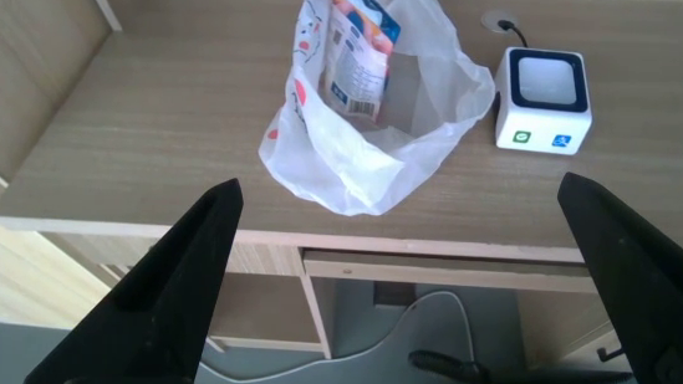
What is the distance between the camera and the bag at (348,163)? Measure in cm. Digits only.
36.6
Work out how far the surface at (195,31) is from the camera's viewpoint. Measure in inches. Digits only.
23.6
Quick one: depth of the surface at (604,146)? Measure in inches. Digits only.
18.2
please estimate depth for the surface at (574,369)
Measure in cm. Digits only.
82.2
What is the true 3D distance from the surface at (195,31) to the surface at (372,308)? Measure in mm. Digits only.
738
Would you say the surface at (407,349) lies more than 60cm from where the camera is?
Yes
